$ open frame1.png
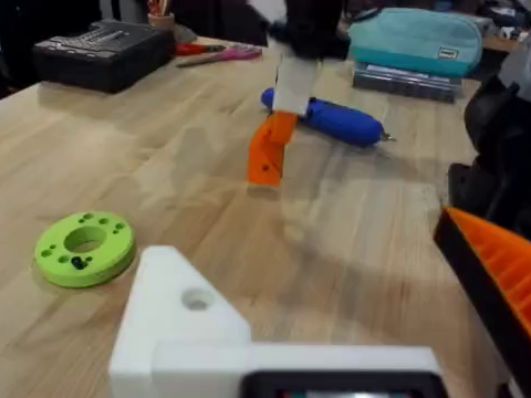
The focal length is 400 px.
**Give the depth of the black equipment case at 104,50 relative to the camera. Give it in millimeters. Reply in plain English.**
It's roughly 684 mm from the lens.

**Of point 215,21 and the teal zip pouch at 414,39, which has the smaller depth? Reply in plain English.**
That would be the teal zip pouch at 414,39.

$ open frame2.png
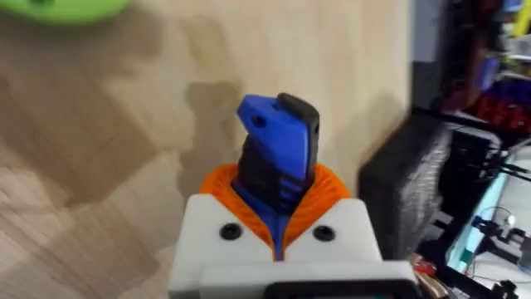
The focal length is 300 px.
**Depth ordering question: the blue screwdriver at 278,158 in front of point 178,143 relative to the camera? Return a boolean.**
true

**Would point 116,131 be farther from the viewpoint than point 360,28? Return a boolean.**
false

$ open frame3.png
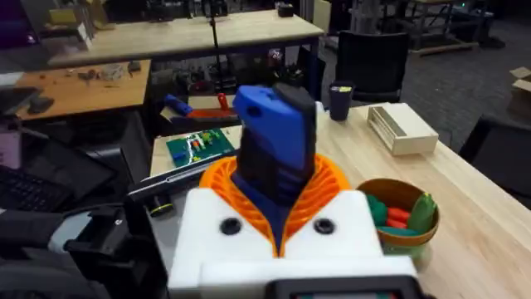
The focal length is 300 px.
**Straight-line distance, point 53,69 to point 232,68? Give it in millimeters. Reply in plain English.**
Roughly 1288 mm.

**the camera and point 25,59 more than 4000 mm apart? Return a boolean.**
false

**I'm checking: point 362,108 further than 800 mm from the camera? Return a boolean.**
true

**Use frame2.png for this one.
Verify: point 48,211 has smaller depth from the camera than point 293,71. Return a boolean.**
true

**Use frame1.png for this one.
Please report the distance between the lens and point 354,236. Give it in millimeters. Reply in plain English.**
Roughly 440 mm from the viewpoint.

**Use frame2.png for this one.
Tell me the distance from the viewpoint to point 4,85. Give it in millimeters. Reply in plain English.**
Roughly 137 mm from the viewpoint.

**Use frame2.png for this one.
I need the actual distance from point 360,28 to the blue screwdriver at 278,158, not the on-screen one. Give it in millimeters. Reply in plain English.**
Somewhere around 228 mm.

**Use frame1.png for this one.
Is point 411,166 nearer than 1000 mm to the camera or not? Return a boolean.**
true

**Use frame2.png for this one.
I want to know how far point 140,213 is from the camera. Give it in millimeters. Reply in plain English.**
It's roughly 204 mm from the lens.

